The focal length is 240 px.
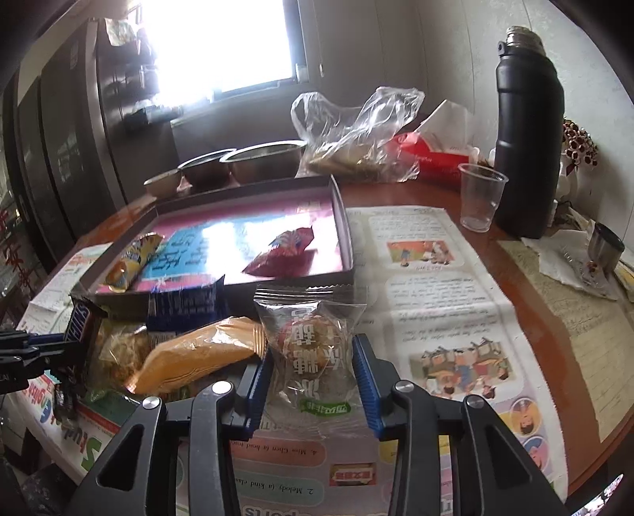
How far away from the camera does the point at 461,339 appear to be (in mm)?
143

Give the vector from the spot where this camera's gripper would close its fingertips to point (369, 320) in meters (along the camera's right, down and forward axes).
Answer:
(0.038, -0.006, 0.038)

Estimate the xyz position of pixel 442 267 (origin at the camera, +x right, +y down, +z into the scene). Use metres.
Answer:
(0.118, -0.009, 0.203)

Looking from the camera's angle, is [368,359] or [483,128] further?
[483,128]

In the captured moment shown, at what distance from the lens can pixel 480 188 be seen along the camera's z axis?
0.710ft

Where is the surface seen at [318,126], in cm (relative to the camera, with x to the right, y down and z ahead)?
(0.8, -28.1, 39.1)

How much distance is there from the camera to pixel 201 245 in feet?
0.861

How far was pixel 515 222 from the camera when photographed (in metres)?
0.229

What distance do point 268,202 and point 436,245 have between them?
0.235 m

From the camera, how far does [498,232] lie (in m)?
0.246

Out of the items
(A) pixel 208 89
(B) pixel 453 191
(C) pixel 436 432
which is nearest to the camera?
(C) pixel 436 432

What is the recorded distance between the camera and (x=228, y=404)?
0.070 metres

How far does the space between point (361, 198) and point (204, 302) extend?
0.929 feet

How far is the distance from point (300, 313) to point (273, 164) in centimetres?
35.0

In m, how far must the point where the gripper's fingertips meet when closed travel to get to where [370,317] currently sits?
0.056

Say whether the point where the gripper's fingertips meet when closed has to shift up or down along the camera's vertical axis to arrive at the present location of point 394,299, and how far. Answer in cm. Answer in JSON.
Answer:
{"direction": "up", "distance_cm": 2.0}

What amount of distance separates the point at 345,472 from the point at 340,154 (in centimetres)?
39.7

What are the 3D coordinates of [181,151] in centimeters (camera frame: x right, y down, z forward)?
(-81.5, -77.6, 118.4)

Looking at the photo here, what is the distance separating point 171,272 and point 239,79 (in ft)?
4.772

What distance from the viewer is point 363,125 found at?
0.293m

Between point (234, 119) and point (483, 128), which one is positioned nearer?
point (483, 128)

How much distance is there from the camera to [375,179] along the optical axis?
0.401 metres

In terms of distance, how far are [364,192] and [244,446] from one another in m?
0.368

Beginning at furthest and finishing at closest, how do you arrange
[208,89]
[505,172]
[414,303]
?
[208,89]
[505,172]
[414,303]

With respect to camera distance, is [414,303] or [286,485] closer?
[286,485]

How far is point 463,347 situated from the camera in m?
0.138

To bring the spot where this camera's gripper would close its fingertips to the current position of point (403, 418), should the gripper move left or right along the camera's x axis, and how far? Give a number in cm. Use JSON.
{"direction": "right", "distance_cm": 2.7}
